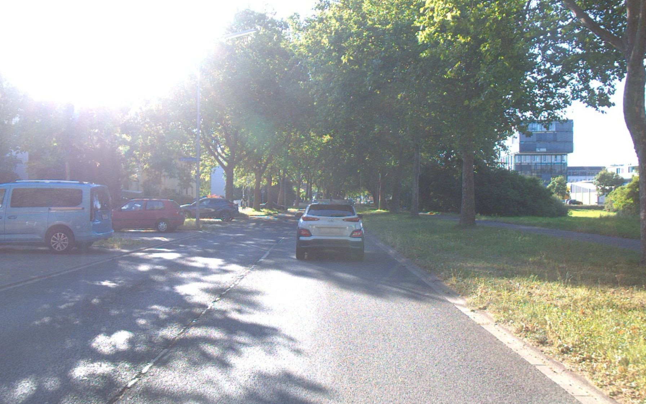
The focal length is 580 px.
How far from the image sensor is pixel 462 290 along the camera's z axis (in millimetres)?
9835

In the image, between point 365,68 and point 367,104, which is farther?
point 367,104

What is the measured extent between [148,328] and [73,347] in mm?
1070

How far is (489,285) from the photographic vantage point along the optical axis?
9730mm

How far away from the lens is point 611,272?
10.8 metres

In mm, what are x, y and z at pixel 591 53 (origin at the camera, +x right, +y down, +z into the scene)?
(6544, -3437, 14174)

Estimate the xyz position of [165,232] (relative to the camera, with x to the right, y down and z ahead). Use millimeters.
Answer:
(-6888, 1249, 25415)

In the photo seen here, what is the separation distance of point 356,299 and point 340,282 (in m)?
1.77

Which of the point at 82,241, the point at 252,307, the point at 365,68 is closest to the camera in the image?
the point at 252,307

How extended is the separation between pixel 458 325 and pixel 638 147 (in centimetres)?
687

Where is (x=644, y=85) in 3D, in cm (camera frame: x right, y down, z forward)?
(647, -223, 1170)

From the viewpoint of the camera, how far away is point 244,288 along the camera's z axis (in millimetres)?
10142

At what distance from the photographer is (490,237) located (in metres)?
20.2

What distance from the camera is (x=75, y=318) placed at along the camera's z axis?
296 inches

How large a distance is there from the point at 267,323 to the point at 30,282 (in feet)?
18.6

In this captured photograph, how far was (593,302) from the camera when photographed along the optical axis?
7892 millimetres

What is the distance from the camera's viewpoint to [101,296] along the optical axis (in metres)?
9.26

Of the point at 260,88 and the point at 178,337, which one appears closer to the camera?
the point at 178,337

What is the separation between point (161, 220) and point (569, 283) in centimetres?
1957

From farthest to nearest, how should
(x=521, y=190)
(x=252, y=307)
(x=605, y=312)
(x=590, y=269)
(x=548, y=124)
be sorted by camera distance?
(x=521, y=190)
(x=548, y=124)
(x=590, y=269)
(x=252, y=307)
(x=605, y=312)

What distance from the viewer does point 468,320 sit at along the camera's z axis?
7684 mm

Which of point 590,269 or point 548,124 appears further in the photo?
point 548,124

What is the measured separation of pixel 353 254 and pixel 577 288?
21.8 ft
